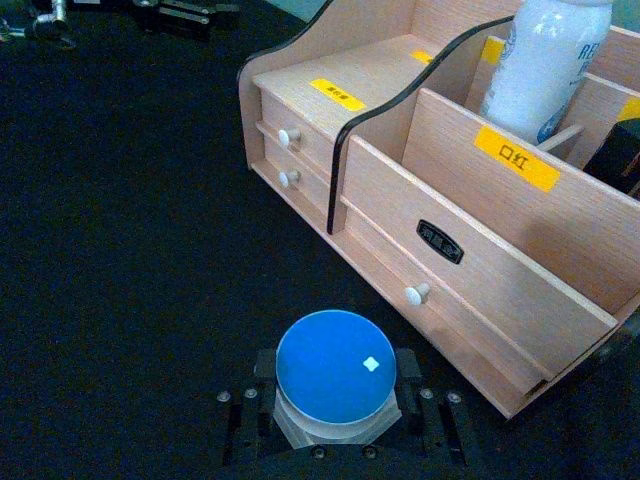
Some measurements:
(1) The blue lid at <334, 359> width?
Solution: 1.8 inches
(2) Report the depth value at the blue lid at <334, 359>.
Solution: 6.0 inches
